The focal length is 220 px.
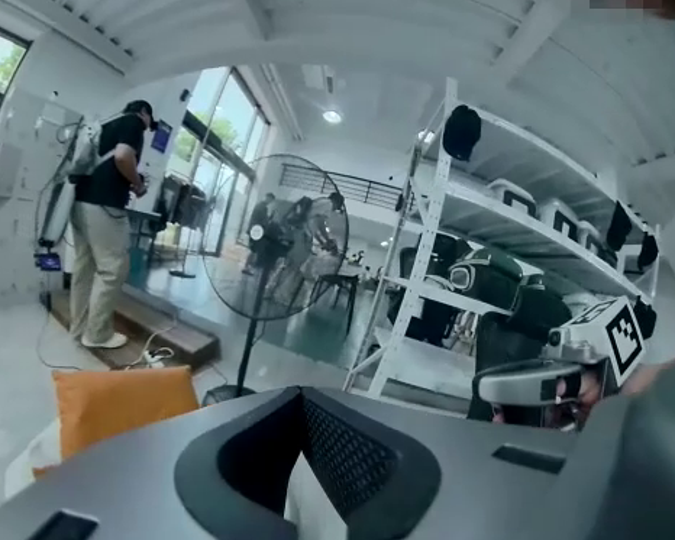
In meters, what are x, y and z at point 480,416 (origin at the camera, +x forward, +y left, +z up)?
(0.680, -0.560, -0.535)

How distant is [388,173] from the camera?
679.7cm

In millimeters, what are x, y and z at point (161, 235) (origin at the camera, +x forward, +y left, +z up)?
(3067, 3044, 656)

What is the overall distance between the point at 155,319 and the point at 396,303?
2.04 m

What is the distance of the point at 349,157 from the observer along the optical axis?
6821 mm

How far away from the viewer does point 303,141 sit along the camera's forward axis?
22.585 ft

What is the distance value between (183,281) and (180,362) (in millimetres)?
1548

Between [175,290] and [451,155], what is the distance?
2.55m

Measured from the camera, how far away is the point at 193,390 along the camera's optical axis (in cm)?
69.7

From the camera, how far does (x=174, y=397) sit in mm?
595

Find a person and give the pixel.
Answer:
[105, 232]

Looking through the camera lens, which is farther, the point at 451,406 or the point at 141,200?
the point at 141,200

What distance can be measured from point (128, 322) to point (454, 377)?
2.22 meters

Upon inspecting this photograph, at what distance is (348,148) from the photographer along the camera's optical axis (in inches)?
267.98

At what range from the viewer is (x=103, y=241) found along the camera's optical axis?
823mm

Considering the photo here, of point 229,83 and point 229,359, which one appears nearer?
point 229,359

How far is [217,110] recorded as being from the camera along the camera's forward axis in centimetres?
367.3

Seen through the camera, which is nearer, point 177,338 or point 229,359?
point 177,338
